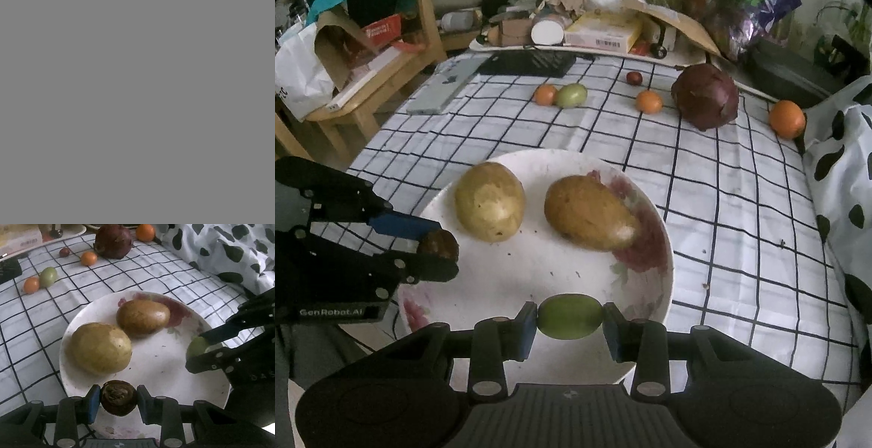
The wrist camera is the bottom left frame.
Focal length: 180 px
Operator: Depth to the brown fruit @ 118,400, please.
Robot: ~13.4 centimeters
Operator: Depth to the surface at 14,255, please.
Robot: ~29.3 centimeters
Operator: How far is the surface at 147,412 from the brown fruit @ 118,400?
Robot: ~3.9 centimeters
